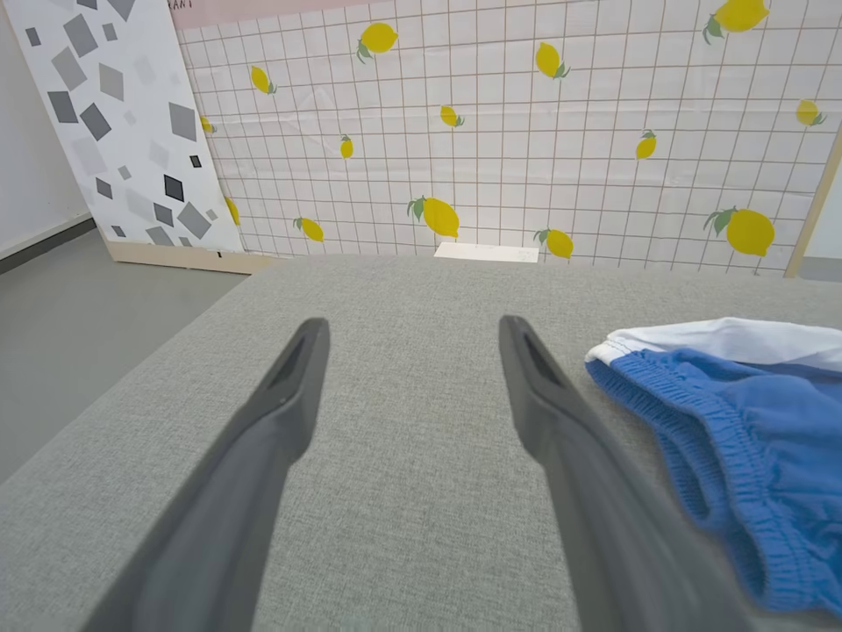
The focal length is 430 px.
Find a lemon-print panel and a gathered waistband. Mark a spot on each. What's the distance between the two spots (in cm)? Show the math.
Lemon-print panel: at (538, 132), depth ≈ 81.2 cm
Gathered waistband: at (714, 457), depth ≈ 18.9 cm
Offset across the image ≈ 41.3 cm
Depth offset = 81.2 - 18.9 = 62.3 cm
Distance = √(offset across the image² + depth offset²) = √(41.3² + 62.3²) = 74.7 cm
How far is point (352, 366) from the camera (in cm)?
31.5
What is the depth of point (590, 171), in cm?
82.0
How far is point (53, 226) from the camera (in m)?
1.664
